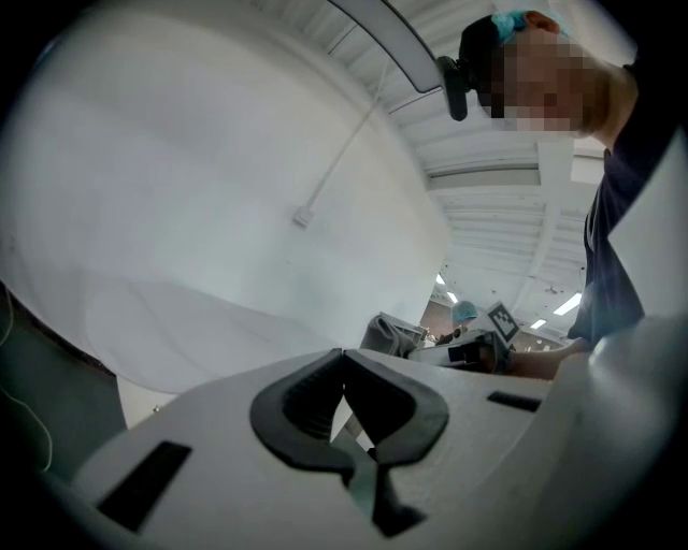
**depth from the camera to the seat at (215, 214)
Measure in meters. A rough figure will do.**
It's about 0.59 meters away.

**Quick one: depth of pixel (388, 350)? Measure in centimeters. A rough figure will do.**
21 centimeters from the camera.

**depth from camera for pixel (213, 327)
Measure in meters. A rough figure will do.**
Roughly 0.45 meters from the viewpoint.

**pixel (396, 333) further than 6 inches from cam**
yes

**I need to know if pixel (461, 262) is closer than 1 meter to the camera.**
no

